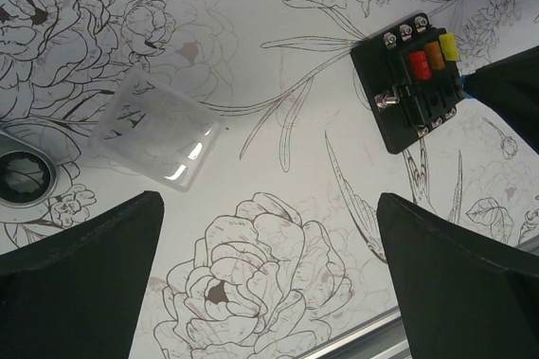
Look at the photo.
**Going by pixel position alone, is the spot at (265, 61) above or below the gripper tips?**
above

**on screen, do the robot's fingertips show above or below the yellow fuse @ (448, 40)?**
below

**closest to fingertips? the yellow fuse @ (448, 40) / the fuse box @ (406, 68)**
the fuse box

